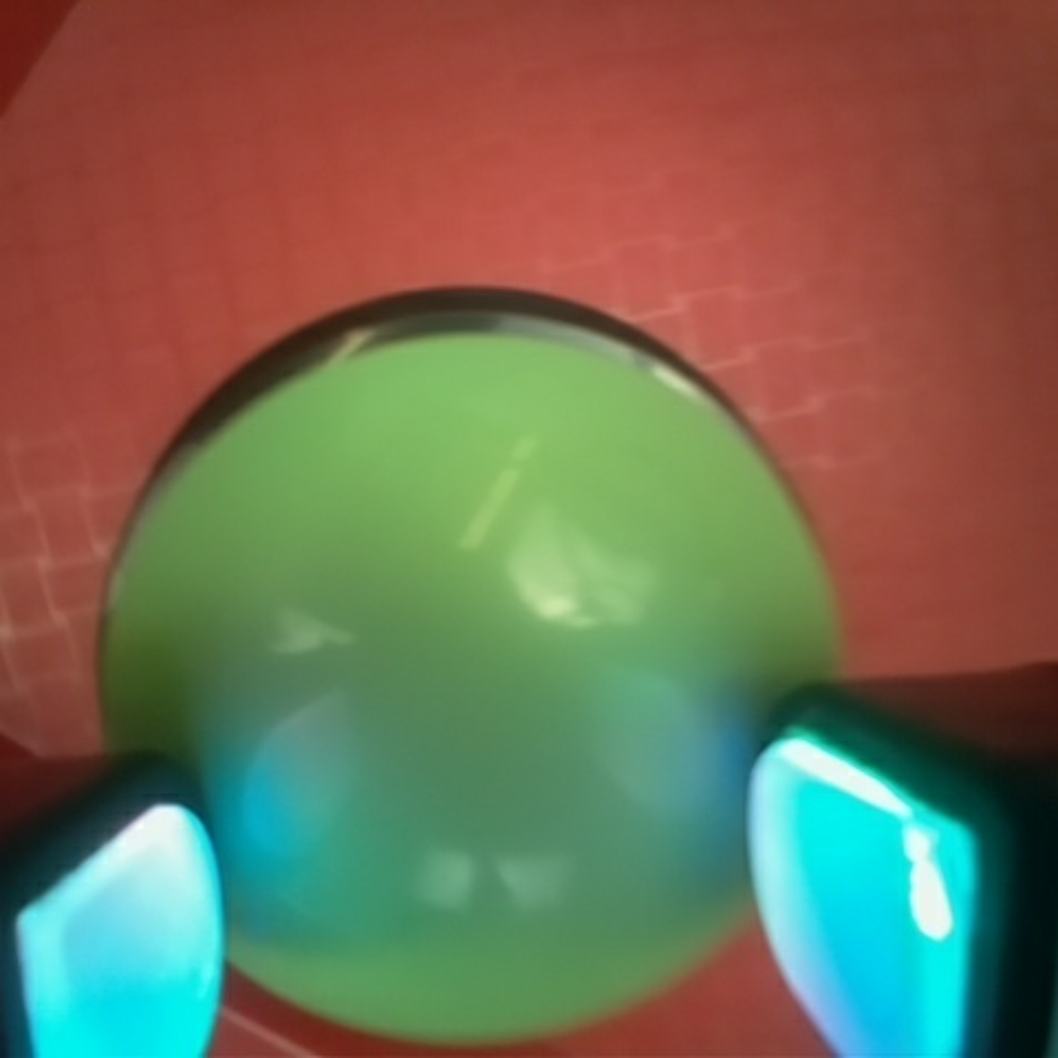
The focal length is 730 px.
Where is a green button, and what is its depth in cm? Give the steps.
Position in the image: (466, 640)
Edges: (215, 810), (786, 490)
Size in pixels = sqrt((786 - 215)^2 + (810 - 490)^2) = 655 px
Real size: about 5.9 cm
Distance = focal length * real size / size in pixels = 730 * 5.9 / 655 = 6.6 cm
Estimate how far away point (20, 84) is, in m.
0.09
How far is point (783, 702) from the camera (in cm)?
6.5
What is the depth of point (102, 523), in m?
0.09
